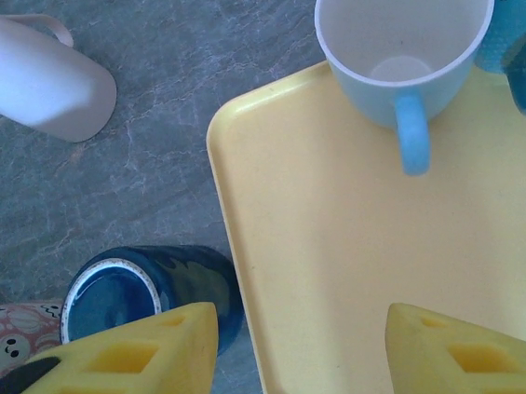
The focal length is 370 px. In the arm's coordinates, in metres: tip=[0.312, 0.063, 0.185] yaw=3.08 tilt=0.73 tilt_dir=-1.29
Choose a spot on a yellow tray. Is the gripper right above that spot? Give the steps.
Yellow tray: at (372, 243)
Where the gripper would land: (373, 286)
Error right in the picture ≈ 0.001 m
Error up in the picture ≈ 0.029 m
Picture right, in the arm's axes = (cos(yaw), sin(yaw)) = (cos(3.08), sin(3.08)) = (-0.998, 0.062)
Picture up, in the arm's axes = (-sin(yaw), cos(yaw)) = (-0.062, -0.998)
Move = error right × picture right + error up × picture up = 0.001 × (-0.998, 0.062) + 0.029 × (-0.062, -0.998) = (-0.003, -0.029) m
Target = tip + move = (0.312, 0.063) + (-0.003, -0.029) = (0.309, 0.034) m
Distance to move = √((-0.003)² + (-0.029)²) = 0.029 m
Lined up (within 0.02 m)? 0.029 ≥ 0.02, so no
